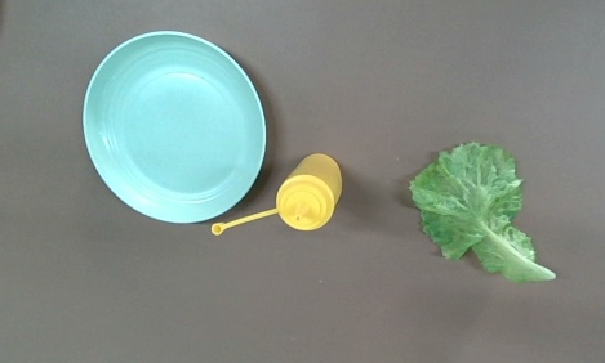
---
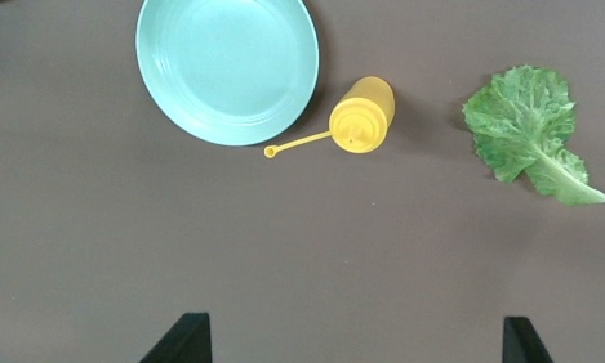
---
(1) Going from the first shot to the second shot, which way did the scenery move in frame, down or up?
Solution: up
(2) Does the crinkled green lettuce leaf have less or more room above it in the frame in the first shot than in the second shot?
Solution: more
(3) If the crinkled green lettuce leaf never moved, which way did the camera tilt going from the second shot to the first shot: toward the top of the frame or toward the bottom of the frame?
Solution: toward the top of the frame
